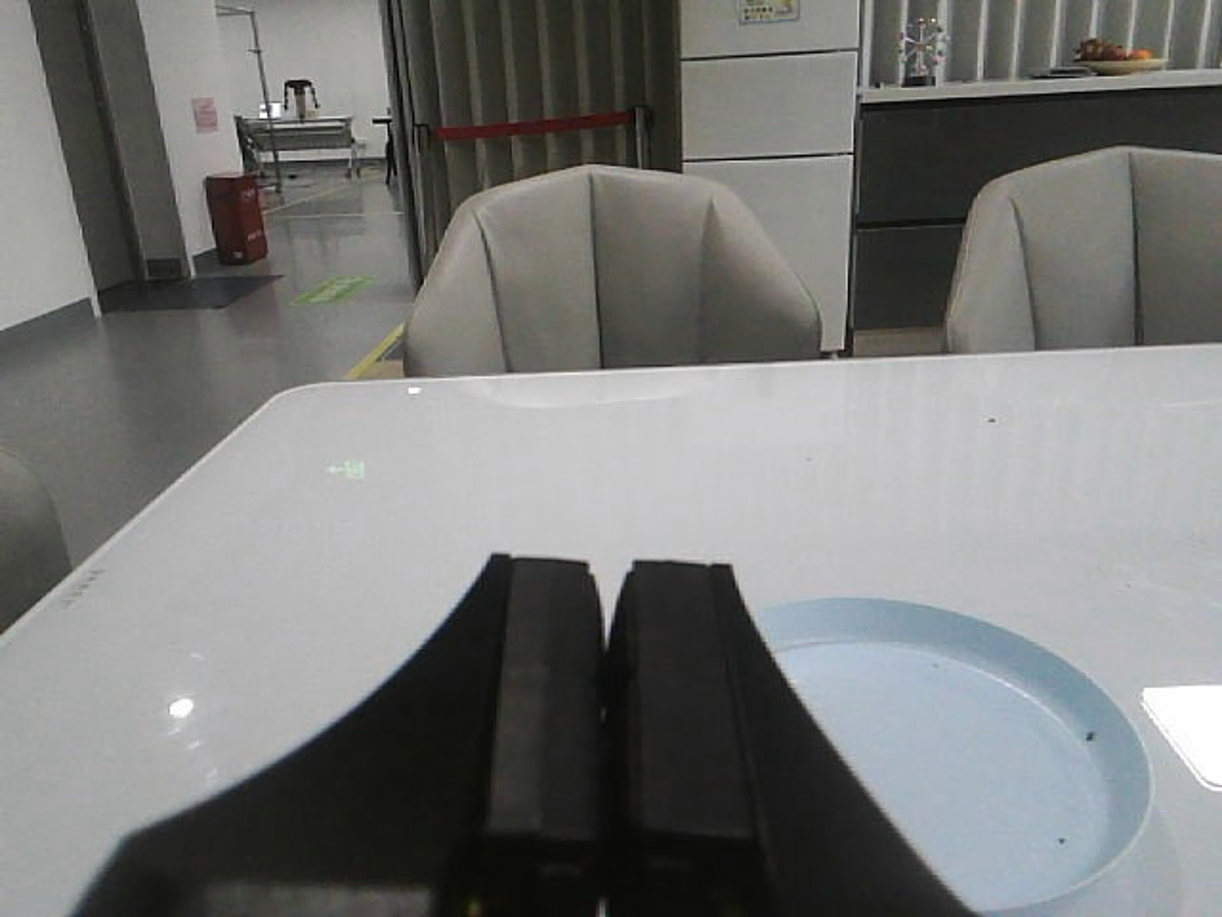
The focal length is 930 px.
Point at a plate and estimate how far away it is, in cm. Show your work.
Location: (955, 744)
Endpoints: (871, 600), (1096, 875)
Apparent span = √((1096 − 871)² + (875 − 600)²) = 355 px
Actual span ≈ 15.6 cm
Depth = focal length × actual span ÷ apparent span = 930 × 15.6 ÷ 355 = 40.9 cm
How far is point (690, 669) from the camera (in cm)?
9.2
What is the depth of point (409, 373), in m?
1.067
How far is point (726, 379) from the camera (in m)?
0.875
